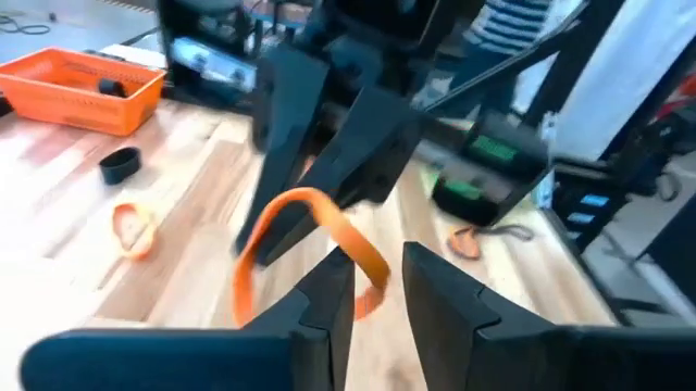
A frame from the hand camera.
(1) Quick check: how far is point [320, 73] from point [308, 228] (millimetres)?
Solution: 61 millimetres or so.
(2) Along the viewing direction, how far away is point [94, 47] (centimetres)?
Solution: Point [94, 47] sits about 281.5 centimetres away.
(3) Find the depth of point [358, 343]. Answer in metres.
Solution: About 0.287 metres.
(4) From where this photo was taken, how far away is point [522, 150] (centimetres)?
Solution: 14.8 centimetres, roughly.
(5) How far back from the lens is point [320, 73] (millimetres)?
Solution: That's 139 millimetres.
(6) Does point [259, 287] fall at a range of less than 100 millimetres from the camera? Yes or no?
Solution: No.
